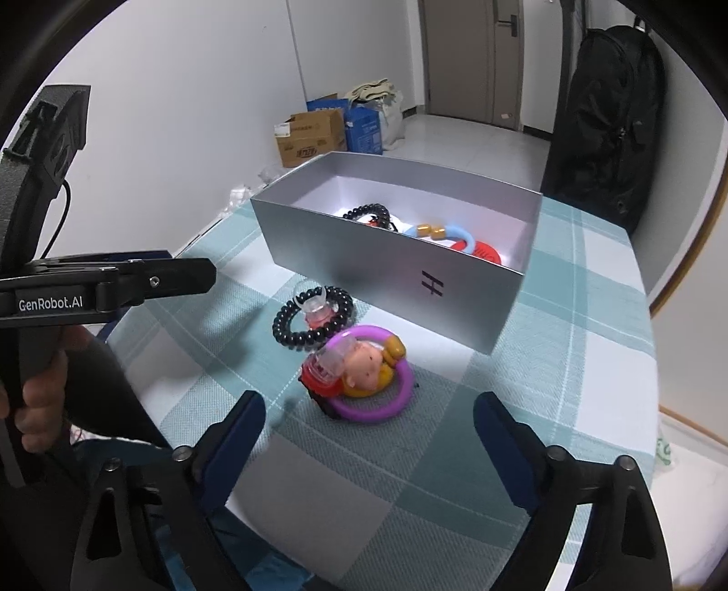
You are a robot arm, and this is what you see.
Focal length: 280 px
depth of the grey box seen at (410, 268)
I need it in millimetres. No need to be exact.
138

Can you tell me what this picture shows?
A gripper's open jaws face a checked tablecloth with a few small trinkets and beaded or plastic rings beside an open grey box, while a second hand-held device is seen at the left.

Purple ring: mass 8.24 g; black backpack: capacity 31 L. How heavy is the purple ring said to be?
8.24 g

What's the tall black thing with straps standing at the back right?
It looks like a black backpack or similar bag.

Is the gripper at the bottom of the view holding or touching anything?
No, nothing

